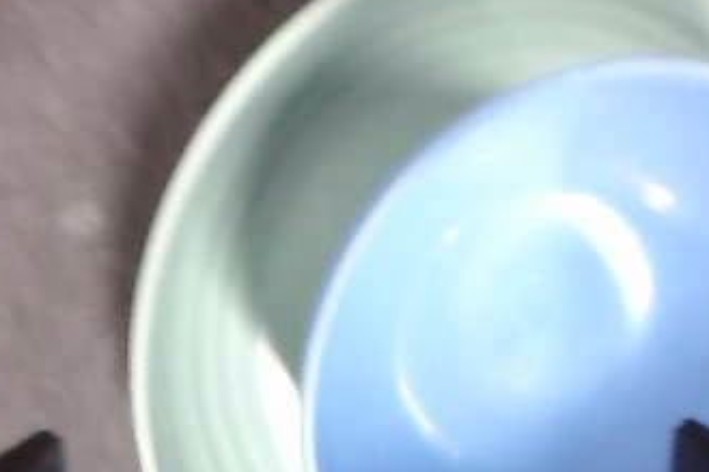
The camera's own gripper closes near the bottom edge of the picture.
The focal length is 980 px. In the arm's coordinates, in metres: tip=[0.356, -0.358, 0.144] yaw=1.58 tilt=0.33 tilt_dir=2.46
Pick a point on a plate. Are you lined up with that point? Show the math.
Plate: at (248, 283)
Spot straight below the gripper: (309, 345)
Gap right in the picture ~ -0.006 m
Gap up in the picture ~ 0.003 m
Picture right, in the arm's axes = (cos(yaw), sin(yaw)) = (cos(1.58), sin(1.58)) = (-0.009, 1.000)
Picture up, in the arm's axes = (-sin(yaw), cos(yaw)) = (-1.000, -0.009)
Move = gap right * picture right + gap up * picture up = -0.006 * (-0.009, 1.000) + 0.003 * (-1.000, -0.009) = (-0.003, -0.006) m
Goal = tip + move = (0.356, -0.358) + (-0.003, -0.006) = (0.353, -0.364) m
Distance to move = sqrt((-0.003)**2 + (-0.006)**2) = 0.007 m
Lined up (within 0.02 m)? 0.007 < 0.02, so yes
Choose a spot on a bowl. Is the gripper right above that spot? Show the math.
Bowl: at (604, 369)
Spot straight below the gripper: (309, 345)
Gap right in the picture ~ 0.086 m
Gap up in the picture ~ -0.024 m
Picture right, in the arm's axes = (cos(yaw), sin(yaw)) = (cos(1.58), sin(1.58)) = (-0.009, 1.000)
Picture up, in the arm's axes = (-sin(yaw), cos(yaw)) = (-1.000, -0.009)
Move = gap right * picture right + gap up * picture up = 0.086 * (-0.009, 1.000) + (-0.024) * (-1.000, -0.009) = (0.023, 0.086) m
Goal = tip + move = (0.356, -0.358) + (0.023, 0.086) = (0.379, -0.272) m
Distance to move = sqrt(0.023**2 + 0.086**2) = 0.089 m
Lined up (within 0.02 m)? 0.089 >= 0.02, so no
